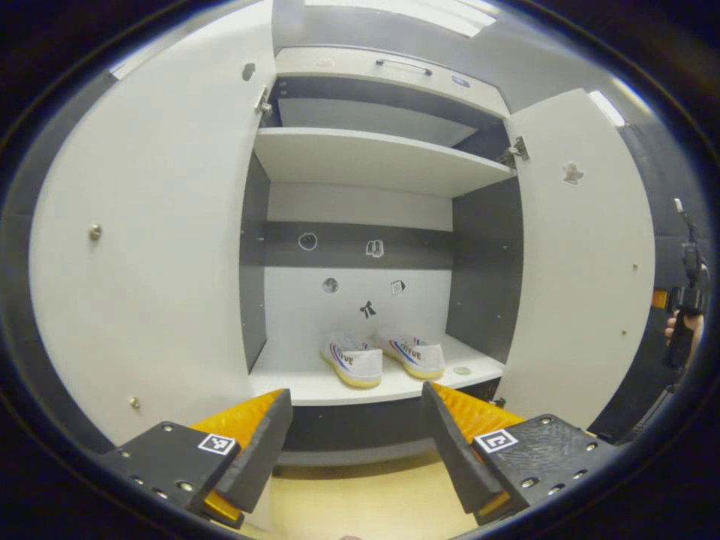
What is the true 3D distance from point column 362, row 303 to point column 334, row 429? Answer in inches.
14.2 inches
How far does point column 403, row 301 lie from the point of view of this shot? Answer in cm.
64.1 centimeters
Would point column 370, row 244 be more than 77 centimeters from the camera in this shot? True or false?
false
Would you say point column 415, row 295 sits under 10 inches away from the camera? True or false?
false
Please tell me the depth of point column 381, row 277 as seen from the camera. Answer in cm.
61.8 centimeters
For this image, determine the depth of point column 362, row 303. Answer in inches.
24.0 inches
